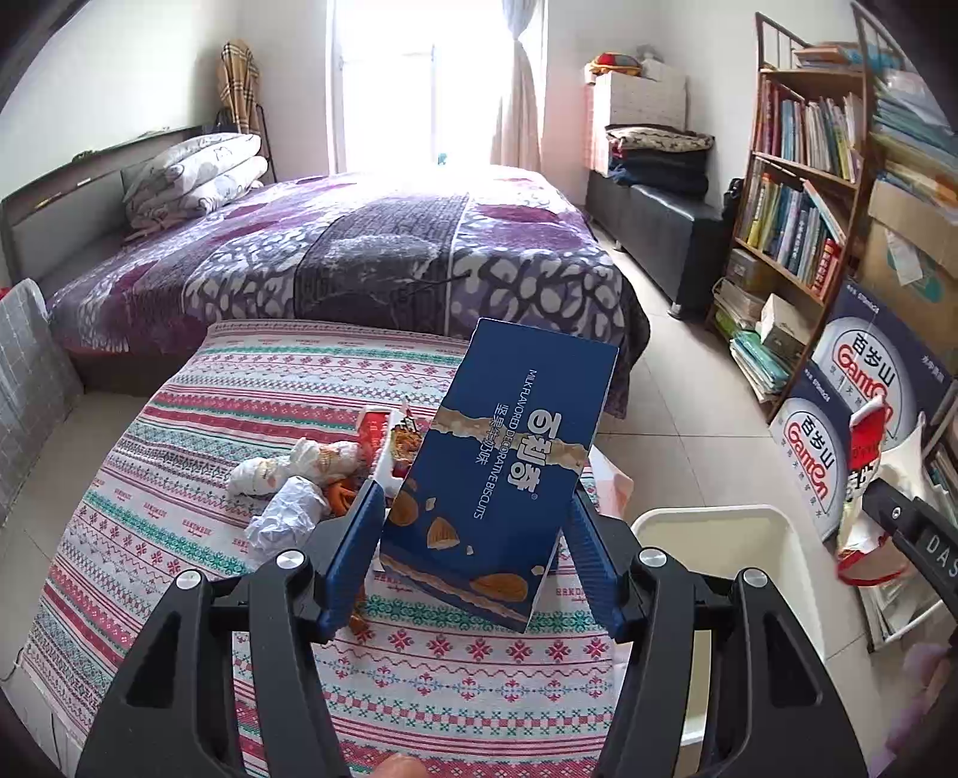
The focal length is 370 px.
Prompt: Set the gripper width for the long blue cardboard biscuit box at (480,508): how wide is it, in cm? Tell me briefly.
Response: It measures about 5.1 cm.

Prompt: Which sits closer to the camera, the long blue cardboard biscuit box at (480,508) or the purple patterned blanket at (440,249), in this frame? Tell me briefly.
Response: The long blue cardboard biscuit box, by the look of it.

